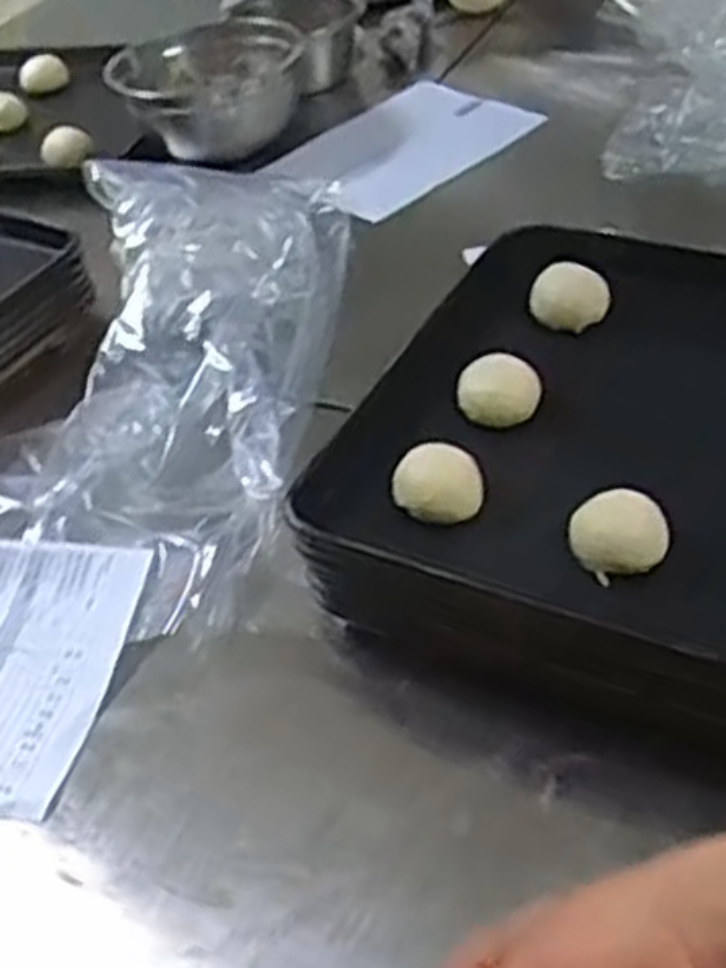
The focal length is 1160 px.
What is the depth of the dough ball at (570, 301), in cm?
89.3
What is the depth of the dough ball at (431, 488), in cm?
76.8
